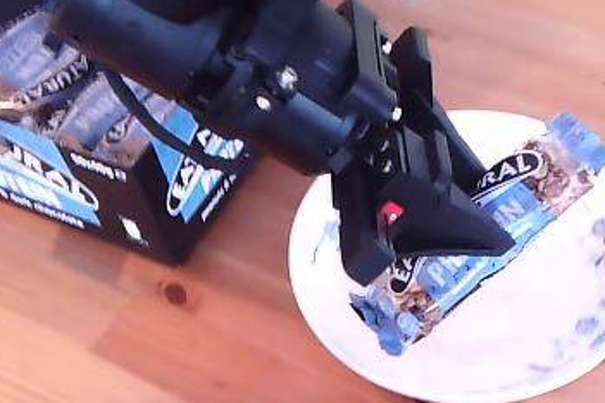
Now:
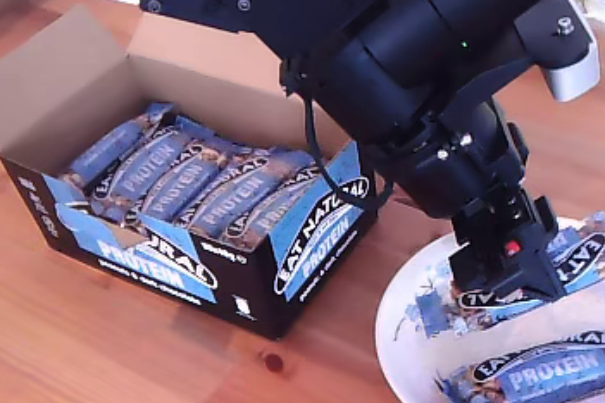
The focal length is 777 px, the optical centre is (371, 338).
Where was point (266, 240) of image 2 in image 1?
[149, 150]
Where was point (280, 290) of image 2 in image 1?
[174, 209]
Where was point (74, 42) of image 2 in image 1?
out of view
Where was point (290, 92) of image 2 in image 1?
moved
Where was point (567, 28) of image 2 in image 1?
moved
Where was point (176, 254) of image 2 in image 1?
[45, 168]
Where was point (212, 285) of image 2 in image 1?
[93, 204]
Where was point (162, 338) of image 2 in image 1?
[43, 268]
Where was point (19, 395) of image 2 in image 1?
out of view
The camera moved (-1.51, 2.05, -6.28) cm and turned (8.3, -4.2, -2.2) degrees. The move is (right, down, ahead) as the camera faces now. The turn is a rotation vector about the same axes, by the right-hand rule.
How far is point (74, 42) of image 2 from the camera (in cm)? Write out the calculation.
Same point in image 1: out of view, so can't triangulate
Depth ≈ 60.9 cm
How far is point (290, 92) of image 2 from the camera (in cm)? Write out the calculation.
Same point in image 1: it moved, so can't triangulate
Depth ≈ 36.0 cm
